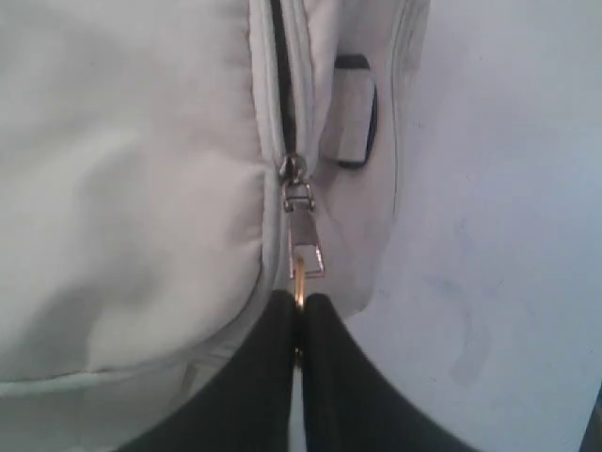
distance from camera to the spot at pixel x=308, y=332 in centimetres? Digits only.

9.7

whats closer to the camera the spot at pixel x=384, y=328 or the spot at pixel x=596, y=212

spot at pixel x=384, y=328

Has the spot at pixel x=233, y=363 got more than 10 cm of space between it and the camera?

no

